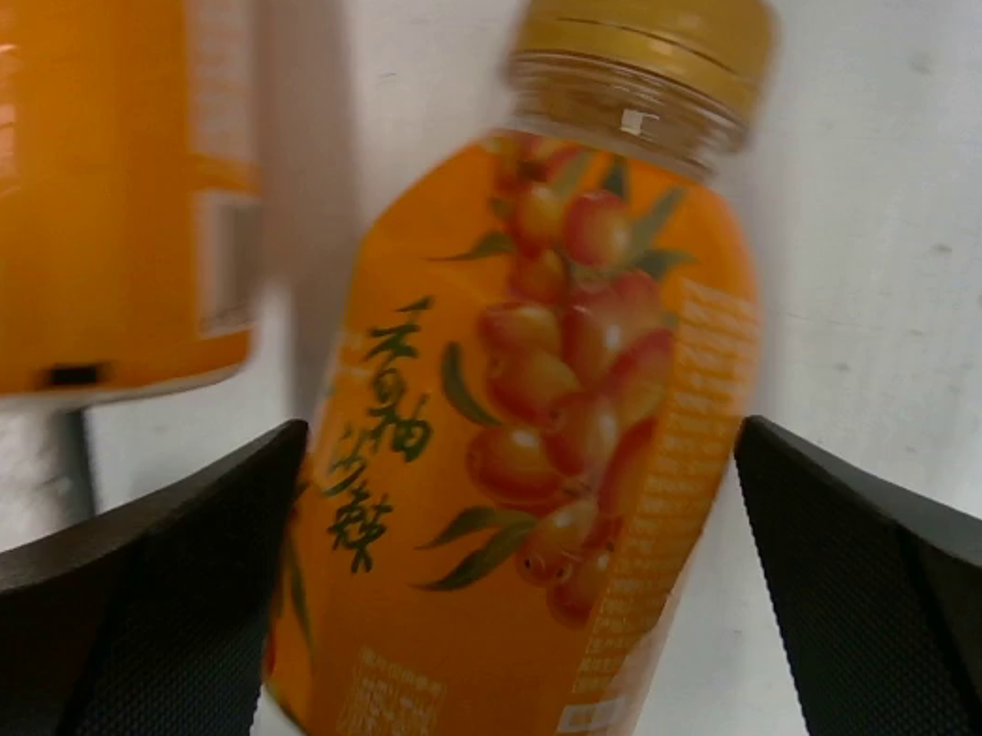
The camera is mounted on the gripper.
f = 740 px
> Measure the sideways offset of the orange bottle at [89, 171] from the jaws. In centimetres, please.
Left by 5.0 centimeters
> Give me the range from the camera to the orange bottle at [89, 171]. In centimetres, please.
8.5 centimeters
